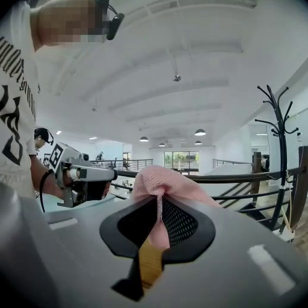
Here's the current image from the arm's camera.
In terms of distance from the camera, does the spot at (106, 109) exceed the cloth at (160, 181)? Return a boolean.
true

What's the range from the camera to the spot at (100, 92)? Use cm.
283.0 centimetres

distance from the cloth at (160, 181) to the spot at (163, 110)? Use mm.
4706 millimetres

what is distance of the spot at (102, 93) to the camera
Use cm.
294.0 centimetres

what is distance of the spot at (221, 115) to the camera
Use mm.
3640 millimetres

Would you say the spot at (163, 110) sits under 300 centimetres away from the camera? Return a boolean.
false

